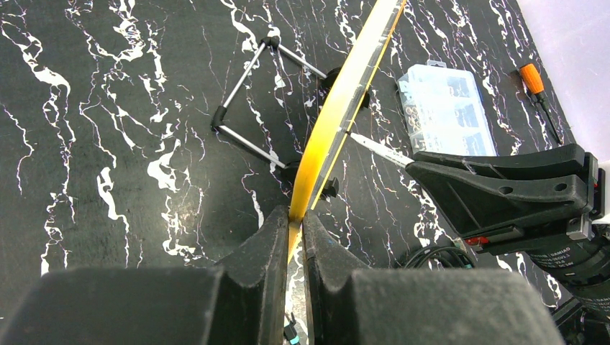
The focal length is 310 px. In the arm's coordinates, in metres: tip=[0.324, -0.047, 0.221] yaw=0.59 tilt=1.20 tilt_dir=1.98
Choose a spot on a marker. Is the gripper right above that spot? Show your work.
Marker: pixel (390, 154)
Going straight down, the gripper lands at: (216, 242)
Offset right in the picture ≈ 0.141 m
Offset up in the picture ≈ 0.080 m
Picture right, in the arm's axes = (cos(yaw), sin(yaw)) = (cos(0.59), sin(0.59)) = (0.831, 0.556)
Picture up, in the arm's axes = (-sin(yaw), cos(yaw)) = (-0.556, 0.831)
Move = offset right × picture right + offset up × picture up = 0.141 × (0.831, 0.556) + 0.080 × (-0.556, 0.831) = (0.073, 0.145) m
New position = tip + move = (0.324, -0.047) + (0.073, 0.145) = (0.397, 0.098) m
Length of the move = √(0.073² + 0.145²) = 0.162 m
Lined up (within 0.02 m)? 0.162 ≥ 0.02, so no
